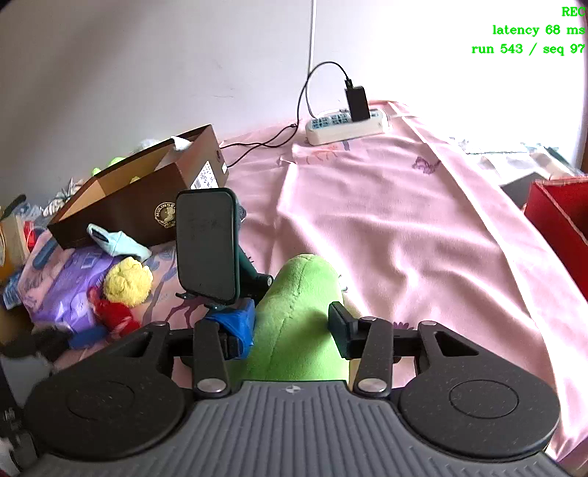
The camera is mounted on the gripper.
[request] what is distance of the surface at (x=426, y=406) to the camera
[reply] 4.5 cm
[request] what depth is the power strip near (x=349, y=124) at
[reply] 49.0 cm
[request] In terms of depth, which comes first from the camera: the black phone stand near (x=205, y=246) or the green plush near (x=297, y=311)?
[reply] the green plush
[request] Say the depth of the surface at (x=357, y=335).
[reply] 9.2 cm
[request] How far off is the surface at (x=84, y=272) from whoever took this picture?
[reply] 28.1 cm
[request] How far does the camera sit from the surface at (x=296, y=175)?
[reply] 43.5 cm
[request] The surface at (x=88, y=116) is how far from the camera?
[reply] 65.1 cm
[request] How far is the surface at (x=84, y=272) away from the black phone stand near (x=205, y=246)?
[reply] 23.1 cm
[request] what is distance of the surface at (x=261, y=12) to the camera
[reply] 51.4 cm
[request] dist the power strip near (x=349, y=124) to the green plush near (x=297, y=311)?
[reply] 45.6 cm
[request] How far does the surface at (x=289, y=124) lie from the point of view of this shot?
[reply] 68.3 cm
